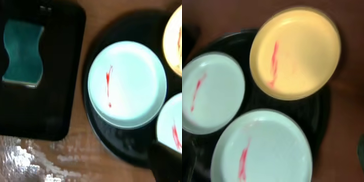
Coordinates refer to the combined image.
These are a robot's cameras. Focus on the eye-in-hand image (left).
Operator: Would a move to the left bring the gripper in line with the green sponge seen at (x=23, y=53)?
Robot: Yes.
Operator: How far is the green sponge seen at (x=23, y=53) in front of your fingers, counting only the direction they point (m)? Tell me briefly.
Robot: 0.238 m forward.
